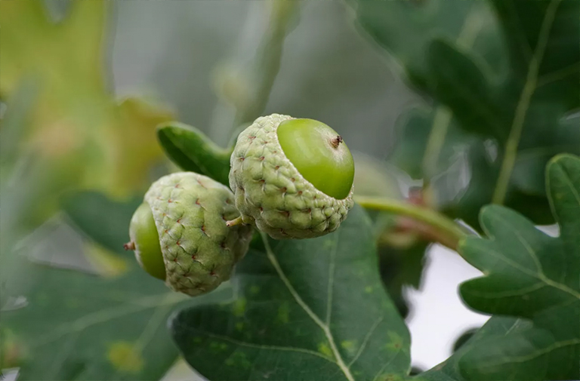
**Question:** What's nearer the camera in this picture, the green acorn at pixel (291, 177) or the dark green leaf at pixel (195, 151)?
**Answer:** green acorn

**Question:** Exceeds 3.4cm in width: the green acorn at pixel (291, 177)? Answer yes or no.
**Answer:** No

**Question:** depth from camera for the smaller acorn at pixel (188, 232)
Answer in cm. Just the number.
**Answer:** 11.8

**Question:** I'm curious how wide the smaller acorn at pixel (188, 232) is. Answer in cm. Just the number.
**Answer:** 1.7

